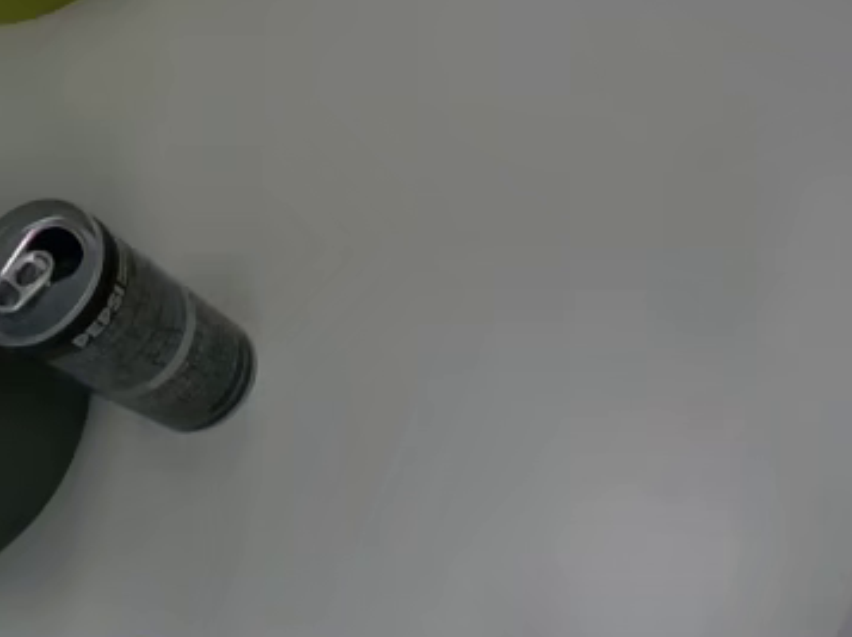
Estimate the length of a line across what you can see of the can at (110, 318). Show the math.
Real size ≈ 5.0 cm
Edge pixels: (80, 382), (141, 253)
Size in the image = sqrt((141 - 80)^2 + (382 - 253)^2) = 143 px
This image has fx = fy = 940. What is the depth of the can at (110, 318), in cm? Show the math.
Distance = focal length * real size / size in the image = 940 * 5.0 / 143 = 32.9 cm
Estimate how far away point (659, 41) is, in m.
0.397
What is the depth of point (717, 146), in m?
0.377
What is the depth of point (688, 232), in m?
0.369
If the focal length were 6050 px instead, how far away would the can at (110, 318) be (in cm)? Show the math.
Distance = focal length * real size / size in the image = 6050 * 5.0 / 143 = 211.5 cm
